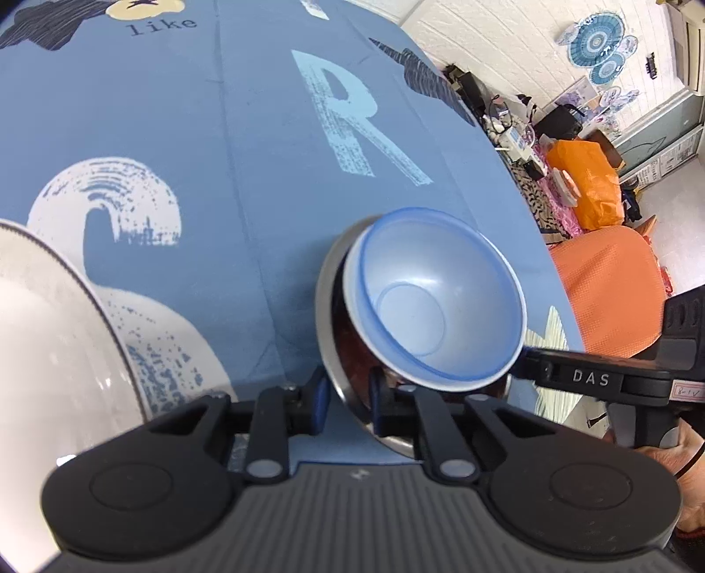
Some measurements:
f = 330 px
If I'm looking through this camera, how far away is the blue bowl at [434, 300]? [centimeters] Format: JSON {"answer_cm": 20.1}
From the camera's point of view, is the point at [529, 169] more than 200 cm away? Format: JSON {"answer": false}
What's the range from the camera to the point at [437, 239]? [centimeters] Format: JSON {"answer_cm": 19.3}
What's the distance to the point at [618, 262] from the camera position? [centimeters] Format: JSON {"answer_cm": 70.8}
